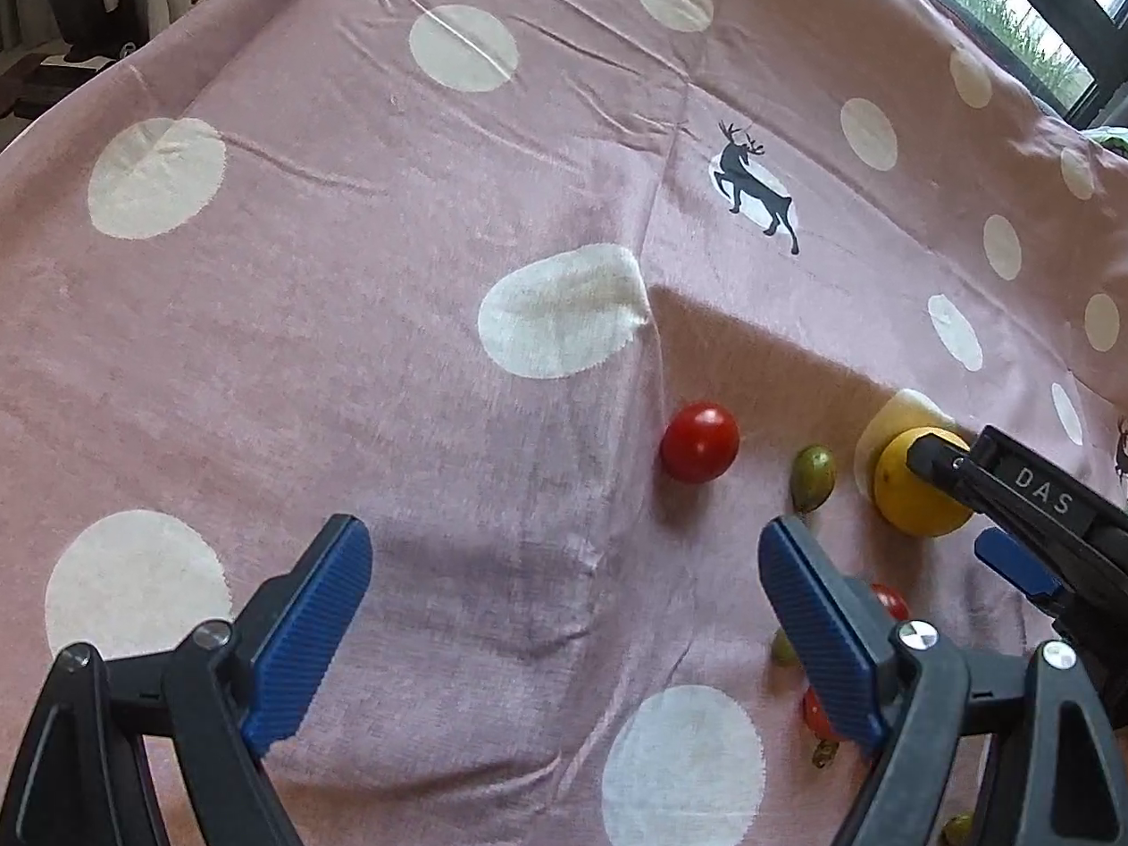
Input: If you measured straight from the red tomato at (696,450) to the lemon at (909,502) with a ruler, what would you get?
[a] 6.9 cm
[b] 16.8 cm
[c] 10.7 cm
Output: c
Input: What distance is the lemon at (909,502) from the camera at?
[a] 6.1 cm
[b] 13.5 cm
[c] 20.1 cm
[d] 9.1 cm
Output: c
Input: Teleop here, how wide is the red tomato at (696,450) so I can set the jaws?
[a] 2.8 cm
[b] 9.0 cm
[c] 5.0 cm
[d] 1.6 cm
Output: a
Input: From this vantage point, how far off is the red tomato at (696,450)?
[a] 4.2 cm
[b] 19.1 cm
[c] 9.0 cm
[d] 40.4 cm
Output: b
